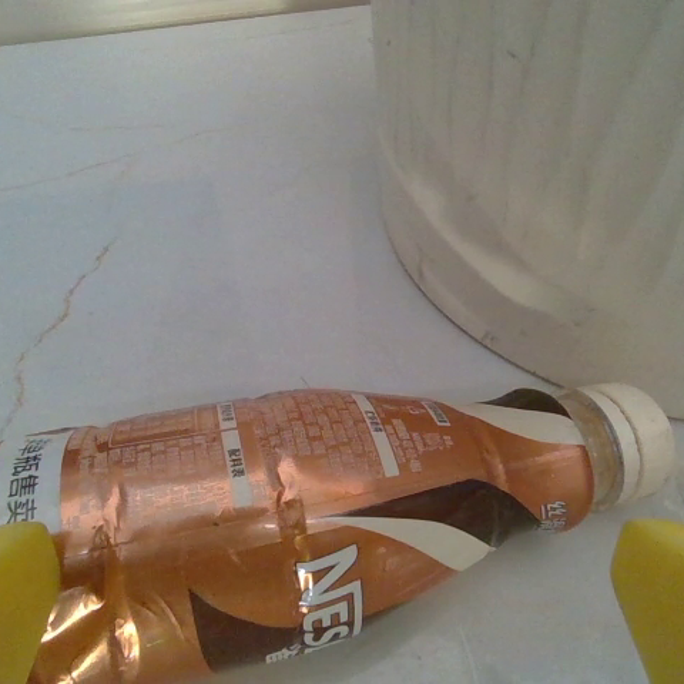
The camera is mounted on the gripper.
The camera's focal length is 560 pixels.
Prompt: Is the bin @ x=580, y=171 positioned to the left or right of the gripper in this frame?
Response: right

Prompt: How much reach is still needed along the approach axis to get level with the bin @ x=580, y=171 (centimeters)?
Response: 6.2 cm

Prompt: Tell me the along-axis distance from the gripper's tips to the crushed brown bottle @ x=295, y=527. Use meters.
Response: 0.009 m

